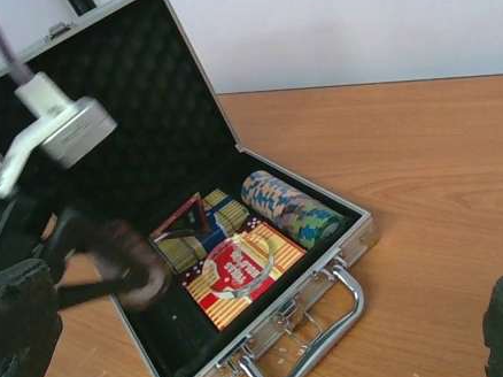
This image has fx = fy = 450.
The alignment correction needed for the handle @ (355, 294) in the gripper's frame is 2.4 in right and 7.4 in down.
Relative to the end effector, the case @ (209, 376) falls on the left.
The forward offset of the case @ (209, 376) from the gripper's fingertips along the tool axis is 5.0 in.
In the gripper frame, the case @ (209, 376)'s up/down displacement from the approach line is 8.6 in down.
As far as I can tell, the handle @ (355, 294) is 13.1 in from the camera.
